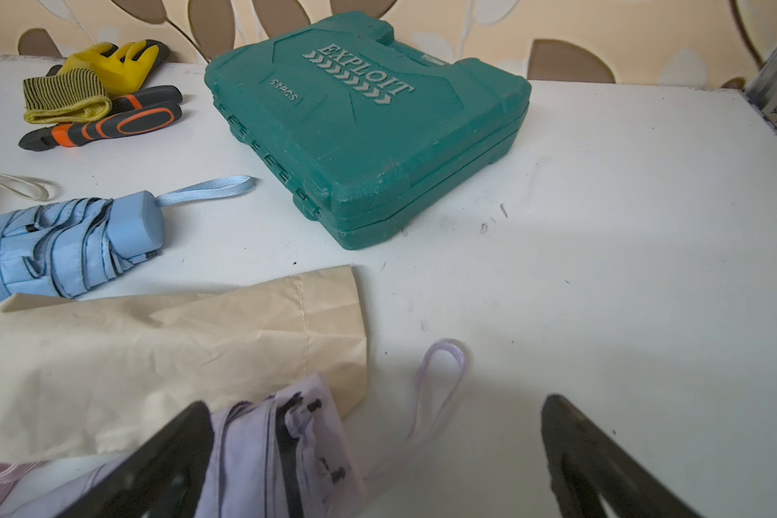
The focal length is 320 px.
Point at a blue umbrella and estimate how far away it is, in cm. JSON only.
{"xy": [48, 249], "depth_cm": 20.5}
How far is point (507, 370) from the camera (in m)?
0.173
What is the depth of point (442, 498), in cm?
14.1
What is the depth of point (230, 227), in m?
0.253
